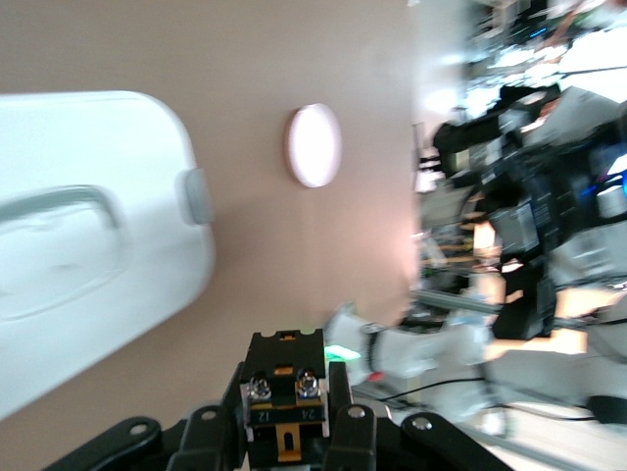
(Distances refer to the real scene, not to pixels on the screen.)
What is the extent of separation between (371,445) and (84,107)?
360 millimetres

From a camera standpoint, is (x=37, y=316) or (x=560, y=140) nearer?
(x=37, y=316)

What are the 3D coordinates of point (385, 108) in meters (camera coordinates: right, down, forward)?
(0.220, -0.418, 1.209)

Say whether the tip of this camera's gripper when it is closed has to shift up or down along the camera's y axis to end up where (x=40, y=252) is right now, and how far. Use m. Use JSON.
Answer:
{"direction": "up", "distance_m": 0.051}

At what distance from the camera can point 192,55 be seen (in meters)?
0.58

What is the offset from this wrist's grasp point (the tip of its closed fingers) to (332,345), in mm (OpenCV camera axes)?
(53, 218, 841)

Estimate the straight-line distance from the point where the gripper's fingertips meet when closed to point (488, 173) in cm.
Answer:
27.2

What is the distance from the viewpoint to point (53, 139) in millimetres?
312

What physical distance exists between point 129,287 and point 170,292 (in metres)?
0.05

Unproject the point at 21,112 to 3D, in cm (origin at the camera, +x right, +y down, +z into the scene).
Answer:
(-22.9, -9.9, 29.2)

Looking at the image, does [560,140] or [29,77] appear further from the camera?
[29,77]

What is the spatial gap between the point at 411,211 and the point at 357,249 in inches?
18.91

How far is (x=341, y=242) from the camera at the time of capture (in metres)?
1.05

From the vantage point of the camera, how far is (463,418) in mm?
812

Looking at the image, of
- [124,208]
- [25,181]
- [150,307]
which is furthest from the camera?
[150,307]

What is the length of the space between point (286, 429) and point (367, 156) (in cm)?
107.7

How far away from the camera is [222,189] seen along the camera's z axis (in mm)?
666

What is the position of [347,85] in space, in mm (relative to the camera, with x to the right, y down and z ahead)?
(81, -404, 995)

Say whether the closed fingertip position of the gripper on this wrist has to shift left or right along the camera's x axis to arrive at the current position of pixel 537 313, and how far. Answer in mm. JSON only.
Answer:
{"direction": "right", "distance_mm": 217}

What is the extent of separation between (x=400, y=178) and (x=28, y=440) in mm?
1218

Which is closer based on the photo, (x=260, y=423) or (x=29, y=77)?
(x=260, y=423)

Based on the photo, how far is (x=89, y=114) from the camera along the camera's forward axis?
1.092 feet

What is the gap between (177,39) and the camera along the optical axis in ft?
1.84

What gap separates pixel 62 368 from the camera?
33.9 centimetres

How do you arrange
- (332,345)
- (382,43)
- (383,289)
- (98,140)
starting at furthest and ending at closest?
(383,289) → (382,43) → (332,345) → (98,140)

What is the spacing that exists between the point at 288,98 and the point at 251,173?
195mm

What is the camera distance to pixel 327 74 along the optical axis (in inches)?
35.73
